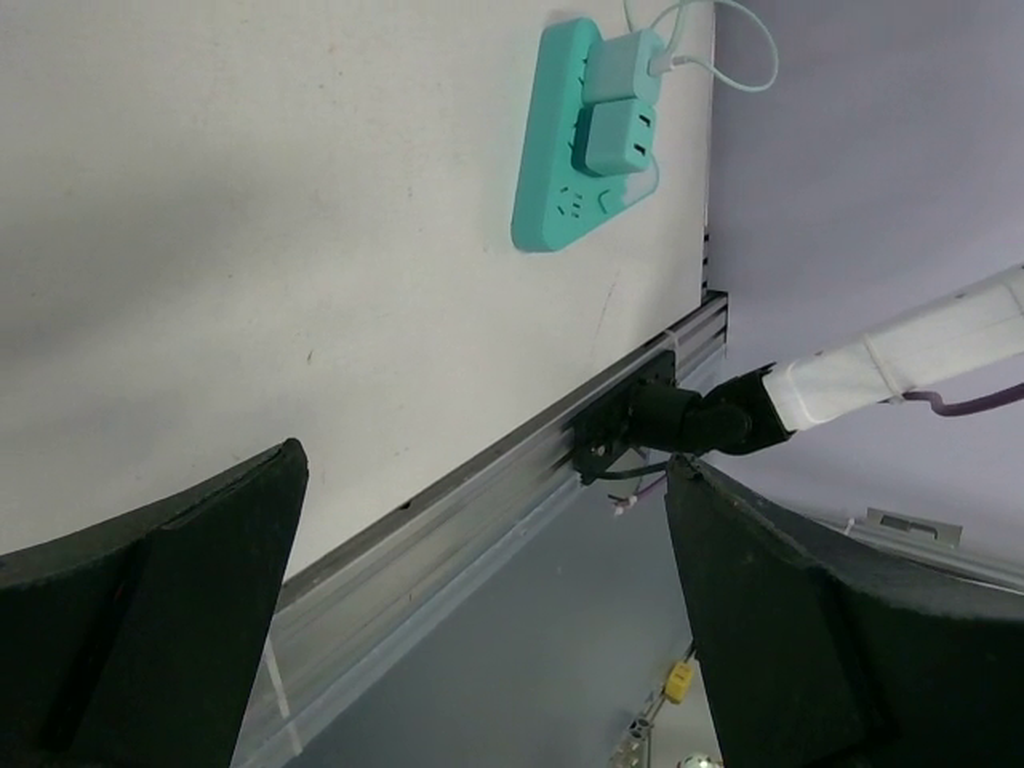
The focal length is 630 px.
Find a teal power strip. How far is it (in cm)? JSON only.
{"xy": [564, 200], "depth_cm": 41.2}
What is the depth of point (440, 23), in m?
0.340
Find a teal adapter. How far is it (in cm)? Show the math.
Pixel: (581, 156)
Opposite edges: (574, 240), (605, 41)
Apparent span = sqrt((605 - 574)^2 + (240 - 41)^2) = 201 px
Real span: about 12.6 cm
Depth = focal length * real span / apparent span = 630 * 12.6 / 201 = 39.5 cm
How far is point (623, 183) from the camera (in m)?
0.449
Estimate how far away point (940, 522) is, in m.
0.773
